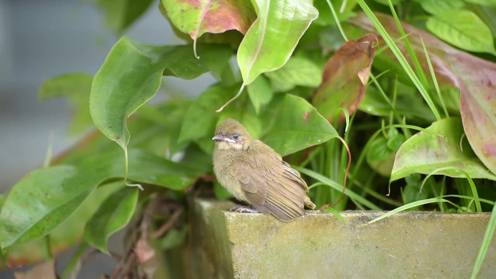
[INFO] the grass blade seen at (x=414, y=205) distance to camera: 24in
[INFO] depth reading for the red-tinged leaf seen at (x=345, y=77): 27in
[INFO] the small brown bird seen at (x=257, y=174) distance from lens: 25in
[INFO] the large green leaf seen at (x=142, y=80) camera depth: 26in
